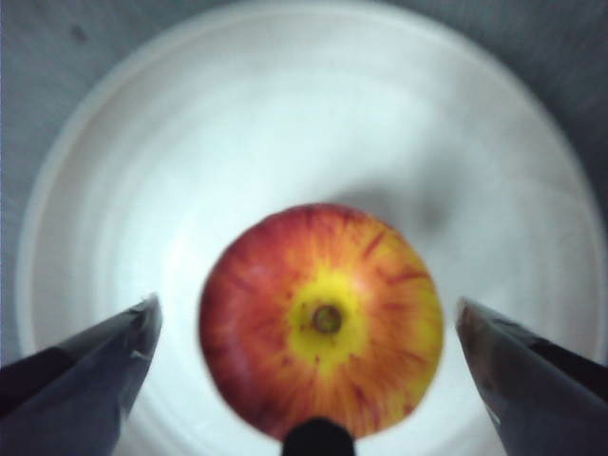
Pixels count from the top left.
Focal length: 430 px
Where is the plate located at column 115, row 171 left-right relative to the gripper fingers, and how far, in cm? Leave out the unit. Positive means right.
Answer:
-7.2
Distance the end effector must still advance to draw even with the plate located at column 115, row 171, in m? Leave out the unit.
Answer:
0.040
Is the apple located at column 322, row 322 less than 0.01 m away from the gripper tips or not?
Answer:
No
